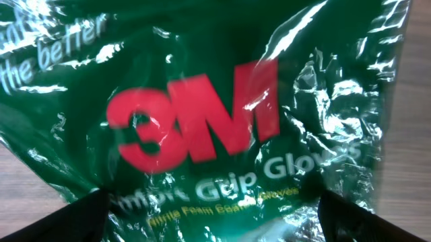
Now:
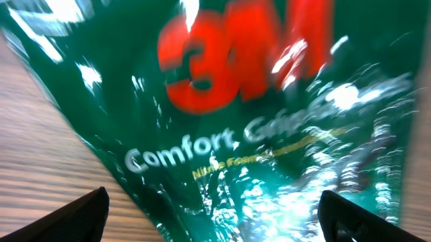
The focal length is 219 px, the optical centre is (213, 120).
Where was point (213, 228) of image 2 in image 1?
out of view
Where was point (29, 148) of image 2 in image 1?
out of view
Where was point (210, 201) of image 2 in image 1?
out of view
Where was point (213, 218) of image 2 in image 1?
out of view
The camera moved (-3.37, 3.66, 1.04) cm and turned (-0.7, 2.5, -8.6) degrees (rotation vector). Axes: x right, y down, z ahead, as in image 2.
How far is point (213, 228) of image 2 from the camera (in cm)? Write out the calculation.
In image 1: out of view, so can't triangulate
Estimated depth ~ 12.4 cm
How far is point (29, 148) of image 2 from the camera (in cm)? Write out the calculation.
In image 1: out of view, so can't triangulate
Estimated depth ~ 9.4 cm
